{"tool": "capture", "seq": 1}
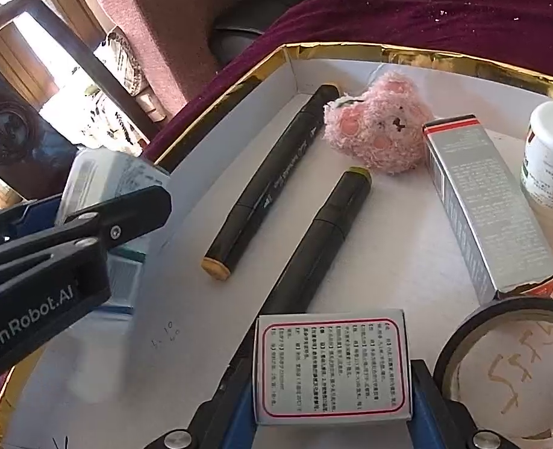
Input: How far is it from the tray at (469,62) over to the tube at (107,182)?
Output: 176 mm
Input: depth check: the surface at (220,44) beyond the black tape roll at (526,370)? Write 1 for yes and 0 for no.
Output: 1
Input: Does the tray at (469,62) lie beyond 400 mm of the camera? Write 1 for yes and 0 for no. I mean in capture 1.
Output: 0
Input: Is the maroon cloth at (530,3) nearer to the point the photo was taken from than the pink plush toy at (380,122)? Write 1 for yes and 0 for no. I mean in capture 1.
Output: 0
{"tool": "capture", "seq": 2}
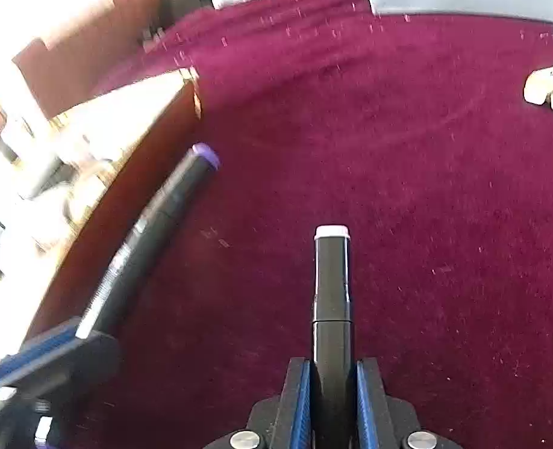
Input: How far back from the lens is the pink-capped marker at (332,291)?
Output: 120 mm
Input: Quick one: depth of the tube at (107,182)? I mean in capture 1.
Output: 138 mm
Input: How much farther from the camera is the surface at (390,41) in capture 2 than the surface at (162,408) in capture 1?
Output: 190 mm
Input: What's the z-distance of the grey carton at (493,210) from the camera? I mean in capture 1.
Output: 117 mm
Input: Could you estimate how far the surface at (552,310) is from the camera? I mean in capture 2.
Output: 123 mm
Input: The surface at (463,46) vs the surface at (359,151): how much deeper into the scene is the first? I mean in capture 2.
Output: 68 mm
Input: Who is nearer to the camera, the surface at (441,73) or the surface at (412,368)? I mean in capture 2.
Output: The surface at (412,368)
